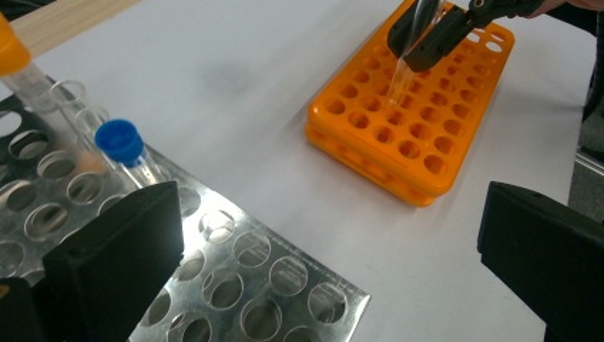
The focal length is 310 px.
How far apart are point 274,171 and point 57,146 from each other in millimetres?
150

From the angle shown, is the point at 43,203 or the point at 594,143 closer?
the point at 43,203

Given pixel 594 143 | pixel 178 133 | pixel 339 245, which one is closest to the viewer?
pixel 339 245

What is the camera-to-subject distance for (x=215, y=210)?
17.0cm

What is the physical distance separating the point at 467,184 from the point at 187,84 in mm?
286

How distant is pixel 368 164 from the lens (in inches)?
10.06

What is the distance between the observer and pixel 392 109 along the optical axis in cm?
25.6

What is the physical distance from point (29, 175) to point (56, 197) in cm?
2.1

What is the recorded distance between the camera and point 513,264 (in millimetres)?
78

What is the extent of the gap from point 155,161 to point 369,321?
179 millimetres

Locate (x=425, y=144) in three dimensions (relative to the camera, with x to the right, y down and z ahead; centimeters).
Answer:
(9.6, -2.1, 24.0)

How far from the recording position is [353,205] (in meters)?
0.263

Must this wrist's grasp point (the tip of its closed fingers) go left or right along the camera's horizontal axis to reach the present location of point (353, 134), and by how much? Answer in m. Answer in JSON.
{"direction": "right", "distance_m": 0.030}

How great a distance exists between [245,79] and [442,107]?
0.191 meters

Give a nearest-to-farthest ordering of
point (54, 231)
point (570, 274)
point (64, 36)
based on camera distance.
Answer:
point (570, 274)
point (54, 231)
point (64, 36)

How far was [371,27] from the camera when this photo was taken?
385 millimetres

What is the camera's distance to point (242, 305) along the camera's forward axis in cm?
14.7

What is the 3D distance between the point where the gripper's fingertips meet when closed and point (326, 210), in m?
0.147

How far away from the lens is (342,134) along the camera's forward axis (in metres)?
0.239

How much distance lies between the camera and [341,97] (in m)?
0.255

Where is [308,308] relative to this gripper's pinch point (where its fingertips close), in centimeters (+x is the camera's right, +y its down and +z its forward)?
(-0.6, 5.9, 3.7)

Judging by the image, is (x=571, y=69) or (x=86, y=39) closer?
(x=86, y=39)

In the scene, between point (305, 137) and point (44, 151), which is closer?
point (44, 151)

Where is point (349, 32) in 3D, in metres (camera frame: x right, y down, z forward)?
(0.058, -0.169, 0.375)

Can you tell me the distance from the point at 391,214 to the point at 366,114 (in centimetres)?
8.7

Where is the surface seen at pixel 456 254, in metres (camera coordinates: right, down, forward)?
(0.127, 0.068, 0.252)

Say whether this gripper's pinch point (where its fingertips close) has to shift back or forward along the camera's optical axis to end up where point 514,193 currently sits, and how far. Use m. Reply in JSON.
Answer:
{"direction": "back", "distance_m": 0.036}
